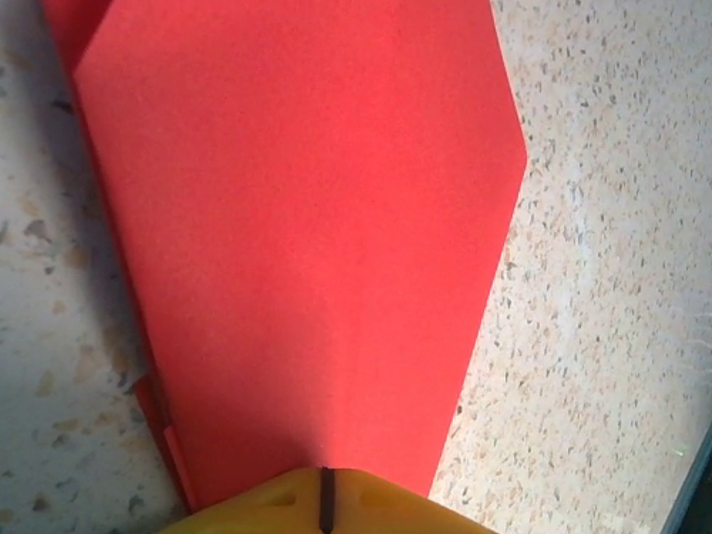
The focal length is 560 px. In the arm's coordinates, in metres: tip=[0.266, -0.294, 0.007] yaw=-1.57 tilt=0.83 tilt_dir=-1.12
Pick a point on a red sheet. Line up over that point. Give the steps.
Red sheet: pixel (305, 134)
Going straight down, the gripper lands at: (308, 492)
Offset right in the picture ≈ -0.006 m
Offset up in the picture ≈ 0.059 m
Picture right, in the arm's axes = (cos(yaw), sin(yaw)) = (cos(-1.57), sin(-1.57)) = (0.001, -1.000)
Picture up, in the arm's axes = (-sin(yaw), cos(yaw)) = (1.000, 0.001)
Move = offset right × picture right + offset up × picture up = -0.006 × (0.001, -1.000) + 0.059 × (1.000, 0.001) = (0.059, 0.006) m
Goal = tip + move = (0.266, -0.294) + (0.059, 0.006) = (0.325, -0.288) m
Distance to move = √(0.059² + 0.006²) = 0.059 m
Lined up to begin with (within 0.02 m)? 0.059 ≥ 0.02, so no
